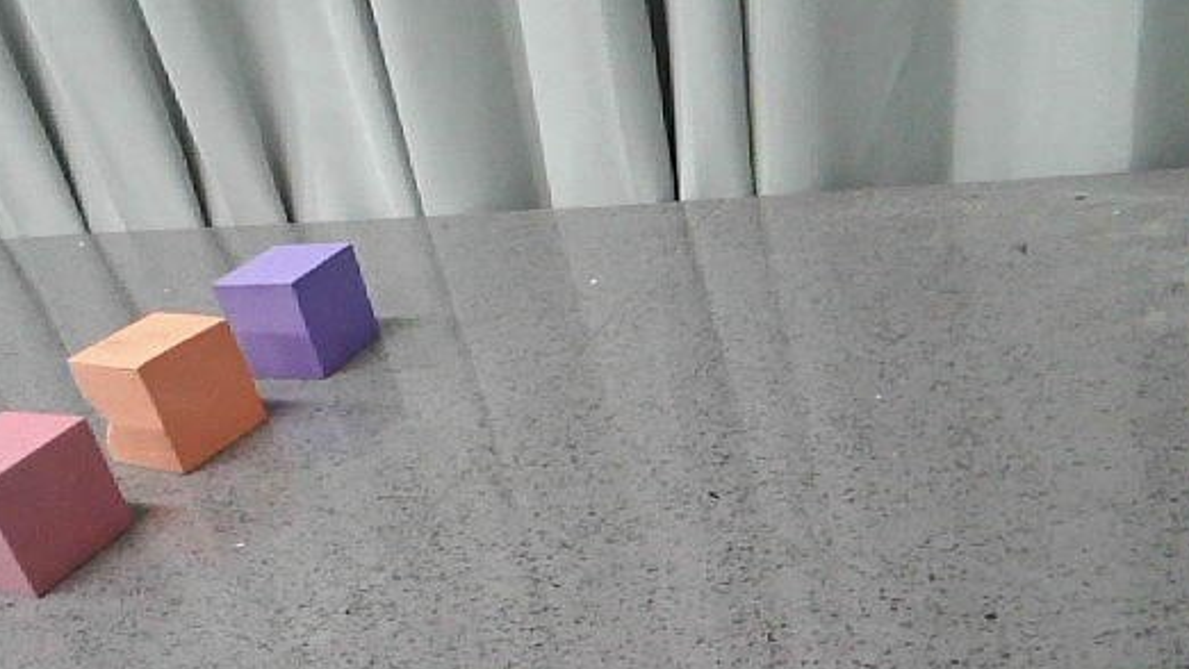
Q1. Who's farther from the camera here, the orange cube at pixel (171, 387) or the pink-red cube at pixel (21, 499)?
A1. I'd go with the orange cube.

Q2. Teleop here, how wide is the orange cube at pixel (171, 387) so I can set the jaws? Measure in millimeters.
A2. The orange cube at pixel (171, 387): about 75 millimetres.

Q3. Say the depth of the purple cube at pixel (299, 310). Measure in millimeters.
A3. 625 millimetres.

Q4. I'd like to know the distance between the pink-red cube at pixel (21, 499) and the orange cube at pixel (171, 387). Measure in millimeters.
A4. I'd say 100 millimetres.

